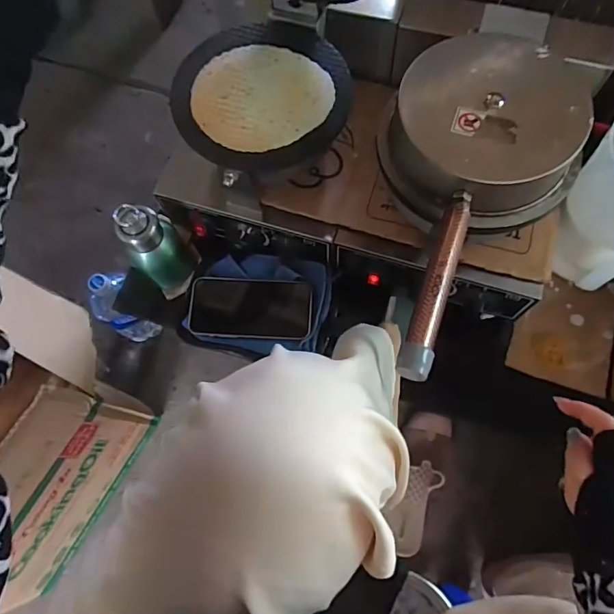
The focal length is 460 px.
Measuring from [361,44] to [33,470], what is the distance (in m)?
0.693

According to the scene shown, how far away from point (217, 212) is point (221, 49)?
194mm

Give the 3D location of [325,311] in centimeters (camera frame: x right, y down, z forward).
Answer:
(2.4, 0.6, 61.0)

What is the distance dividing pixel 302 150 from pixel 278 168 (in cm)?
3.4

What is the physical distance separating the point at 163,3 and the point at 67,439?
1124 millimetres

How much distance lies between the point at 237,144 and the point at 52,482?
0.494 metres

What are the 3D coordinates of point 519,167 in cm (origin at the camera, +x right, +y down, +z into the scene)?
(18.9, -12.4, 40.5)

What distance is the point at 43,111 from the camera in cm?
111.9

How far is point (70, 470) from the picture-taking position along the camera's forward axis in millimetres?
624

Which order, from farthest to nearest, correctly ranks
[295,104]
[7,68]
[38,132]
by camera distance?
[38,132] → [295,104] → [7,68]

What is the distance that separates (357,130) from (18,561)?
74.4cm

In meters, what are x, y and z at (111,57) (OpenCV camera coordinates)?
(-0.493, -0.629, 1.147)

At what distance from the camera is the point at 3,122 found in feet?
0.705

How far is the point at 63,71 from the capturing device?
1128 millimetres

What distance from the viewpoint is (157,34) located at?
46.59 inches

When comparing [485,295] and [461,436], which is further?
[461,436]

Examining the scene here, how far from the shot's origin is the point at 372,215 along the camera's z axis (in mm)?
566

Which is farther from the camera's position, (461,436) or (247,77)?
(461,436)

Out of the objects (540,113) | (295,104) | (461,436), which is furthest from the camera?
(461,436)

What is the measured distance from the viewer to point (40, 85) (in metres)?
1.127

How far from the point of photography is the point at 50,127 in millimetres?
1102

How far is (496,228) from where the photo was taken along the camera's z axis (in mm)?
445

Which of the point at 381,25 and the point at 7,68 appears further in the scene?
the point at 381,25
